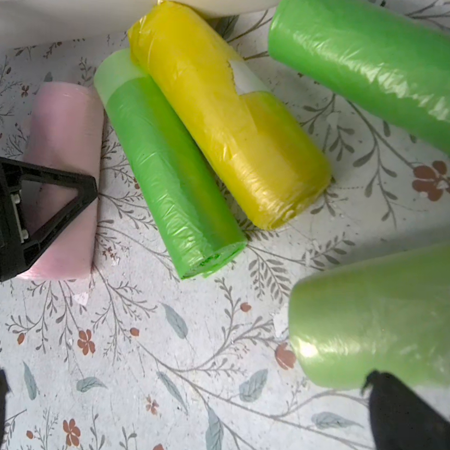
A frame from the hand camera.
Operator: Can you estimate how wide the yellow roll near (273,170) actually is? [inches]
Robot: 1.8 inches
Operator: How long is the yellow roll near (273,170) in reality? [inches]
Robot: 5.5 inches
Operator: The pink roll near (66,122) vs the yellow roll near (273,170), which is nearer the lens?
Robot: the yellow roll
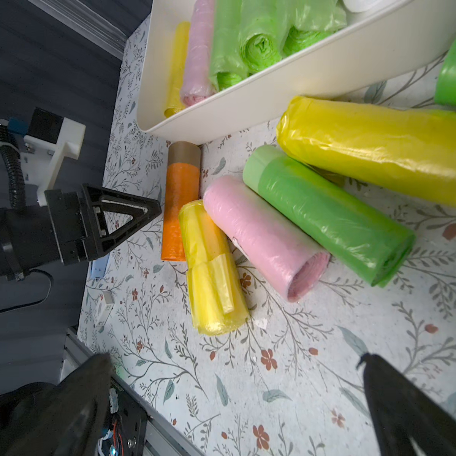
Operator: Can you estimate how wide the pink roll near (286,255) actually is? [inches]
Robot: 1.8 inches
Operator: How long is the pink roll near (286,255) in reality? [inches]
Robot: 5.3 inches
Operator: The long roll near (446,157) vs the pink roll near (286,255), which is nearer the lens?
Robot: the long roll
